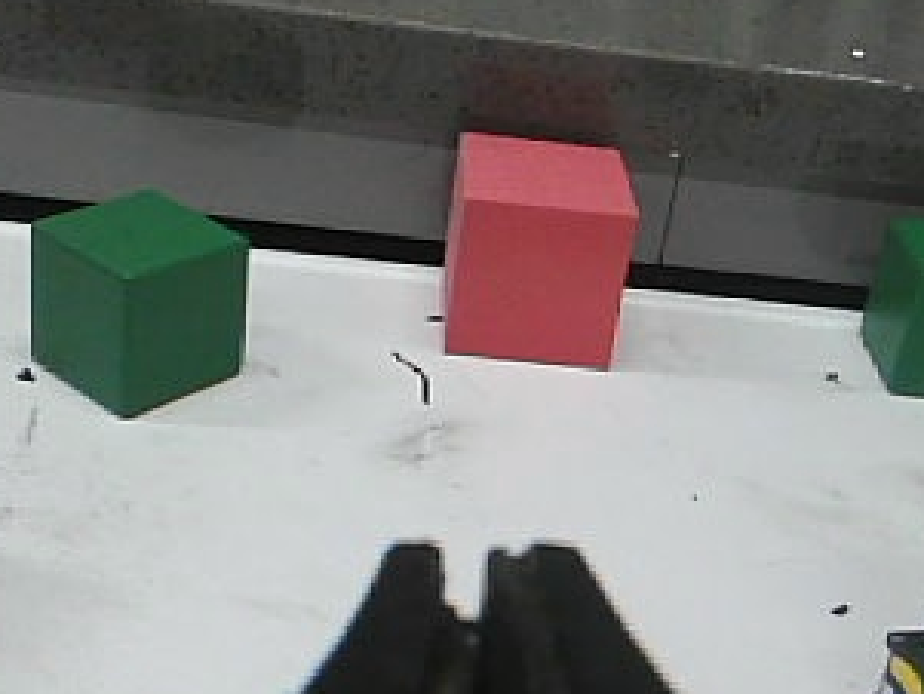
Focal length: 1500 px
### In terms of width, is the green cube at (139, 284) smaller than 10 cm? Return a boolean.
True

### which way must the green cube at (139, 284) travel sideways to end up centred in the photo?
Right

